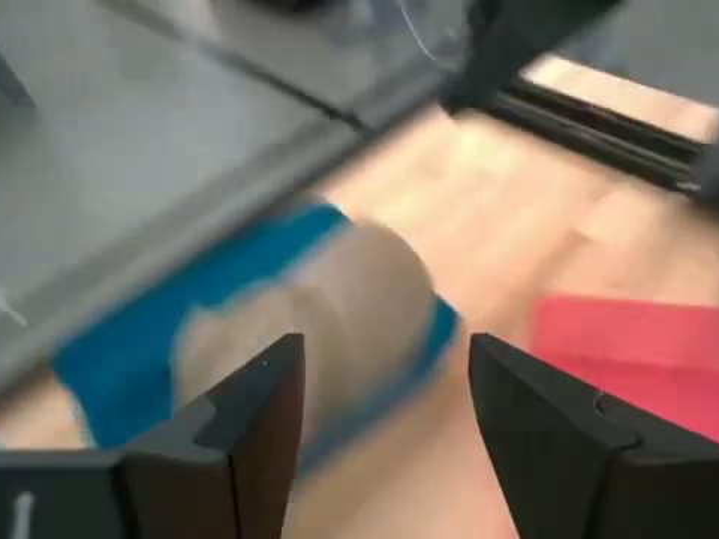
how far away is the spot at pixel (x=15, y=178) from the camera in this shot
(Unit: meters) Roughly is fine. Number only. 2.1
Give the depth of the spot at pixel (x=330, y=207) relative to the camera. (Unit: meters) Roughly is fine. Number only. 0.4
I'd like to know how much farther the spot at pixel (x=598, y=63) is than the spot at pixel (x=502, y=193) from where the camera is. (Unit: meters) Roughly is fine. Number only. 1.8
